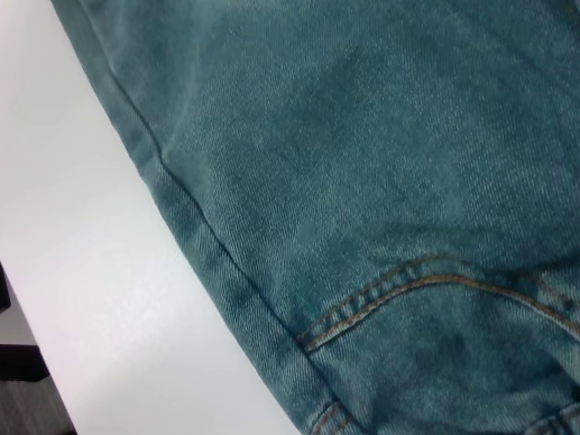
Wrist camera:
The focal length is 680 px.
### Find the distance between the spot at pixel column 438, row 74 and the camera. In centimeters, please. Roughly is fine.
25 centimeters.

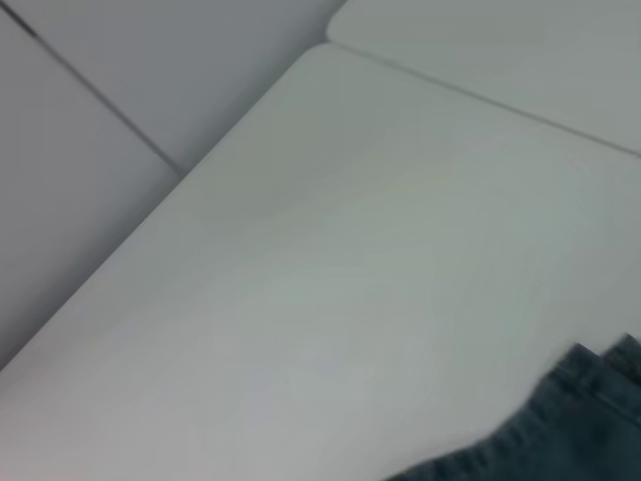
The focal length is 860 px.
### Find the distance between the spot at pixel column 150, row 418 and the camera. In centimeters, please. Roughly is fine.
68 centimeters.

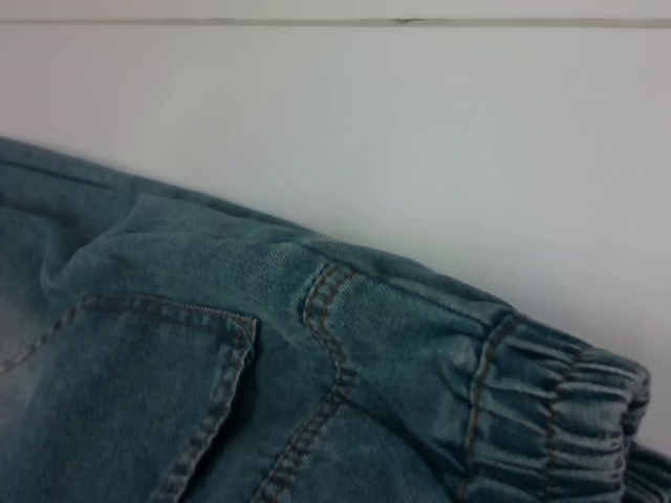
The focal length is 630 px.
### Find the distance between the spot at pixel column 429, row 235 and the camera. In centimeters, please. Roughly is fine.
27 centimeters.

